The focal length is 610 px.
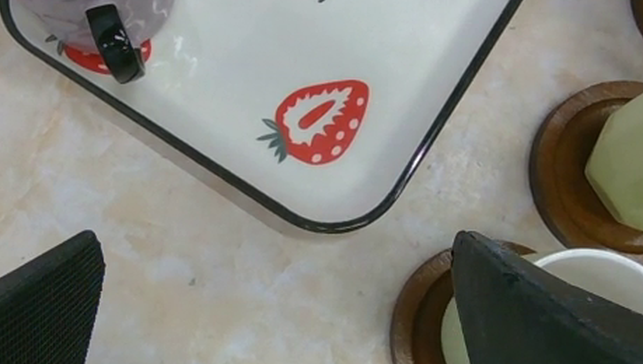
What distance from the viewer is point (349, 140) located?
0.352 m

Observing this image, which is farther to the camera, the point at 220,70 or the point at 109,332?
the point at 220,70

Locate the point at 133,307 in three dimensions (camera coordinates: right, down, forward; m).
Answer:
(-0.105, 0.070, 0.331)

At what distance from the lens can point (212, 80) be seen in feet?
1.155

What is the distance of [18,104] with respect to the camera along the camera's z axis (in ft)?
1.129

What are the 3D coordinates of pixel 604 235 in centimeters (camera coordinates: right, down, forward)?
(15.5, 2.9, 34.5)

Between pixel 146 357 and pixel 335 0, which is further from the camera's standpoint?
pixel 335 0

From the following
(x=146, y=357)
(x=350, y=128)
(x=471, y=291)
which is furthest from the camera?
(x=350, y=128)

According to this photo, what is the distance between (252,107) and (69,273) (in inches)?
9.43

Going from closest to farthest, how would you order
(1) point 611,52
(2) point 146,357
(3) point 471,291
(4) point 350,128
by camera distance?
(3) point 471,291, (2) point 146,357, (4) point 350,128, (1) point 611,52

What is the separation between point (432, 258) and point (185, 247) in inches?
5.46

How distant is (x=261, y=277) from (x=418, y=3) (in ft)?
0.618

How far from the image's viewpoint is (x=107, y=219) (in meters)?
0.337

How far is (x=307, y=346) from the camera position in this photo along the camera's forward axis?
1.098 ft

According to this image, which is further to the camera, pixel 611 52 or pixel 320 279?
pixel 611 52

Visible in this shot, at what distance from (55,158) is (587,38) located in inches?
12.83

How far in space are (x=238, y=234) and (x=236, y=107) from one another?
0.243 feet

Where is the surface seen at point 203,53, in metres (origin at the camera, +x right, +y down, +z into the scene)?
(-0.071, -0.076, 0.354)

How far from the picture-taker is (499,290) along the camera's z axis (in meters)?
0.122

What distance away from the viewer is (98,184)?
34.0cm

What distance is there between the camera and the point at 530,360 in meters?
0.107

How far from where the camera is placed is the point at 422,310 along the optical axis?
33.3 cm

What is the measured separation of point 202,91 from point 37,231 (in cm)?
12.4
